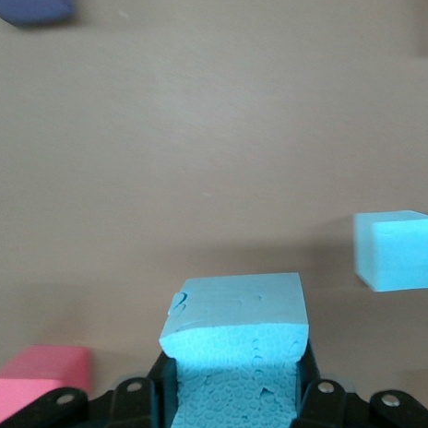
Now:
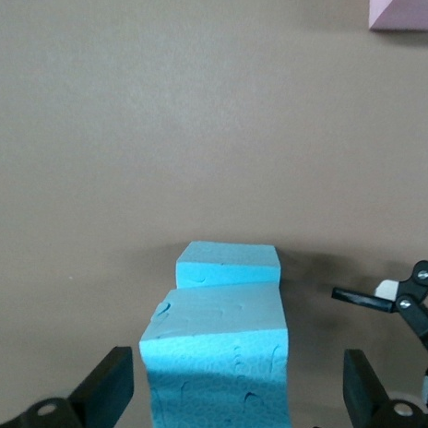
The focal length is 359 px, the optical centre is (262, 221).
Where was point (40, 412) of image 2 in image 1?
on the gripper
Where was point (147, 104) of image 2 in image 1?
[316, 121]
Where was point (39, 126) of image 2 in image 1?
[244, 145]
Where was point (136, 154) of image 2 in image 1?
[310, 156]
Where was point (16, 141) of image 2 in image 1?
[229, 157]
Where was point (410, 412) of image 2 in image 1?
on the gripper
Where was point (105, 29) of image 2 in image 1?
[285, 73]
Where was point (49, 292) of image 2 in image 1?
[255, 260]
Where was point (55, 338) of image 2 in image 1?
hidden
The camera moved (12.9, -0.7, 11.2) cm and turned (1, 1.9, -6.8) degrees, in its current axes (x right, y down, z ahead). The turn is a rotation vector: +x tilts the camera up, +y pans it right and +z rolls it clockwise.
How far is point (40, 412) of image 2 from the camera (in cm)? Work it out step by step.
Same point in image 1: it moves with the camera, so can't triangulate
Depth by eye ≈ 10.2 cm
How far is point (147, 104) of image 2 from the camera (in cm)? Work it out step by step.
Same point in image 1: (316, 121)
Lens distortion: small
Without the rotation = (316, 121) rotated by (-1, -1.9, 6.8) degrees = (315, 134)
Disparity in x = 315 - 147 = 168 px
Pixels from centre = 315 - 262 = 53 px
Depth = (focal length * move right - pixels from centre * move ahead) / disparity = (359 * 12.9 - 53 * 11.2) / 168 = (4631.1 - 593.6) / 168 = 4037.5 / 168 = 24.0 cm
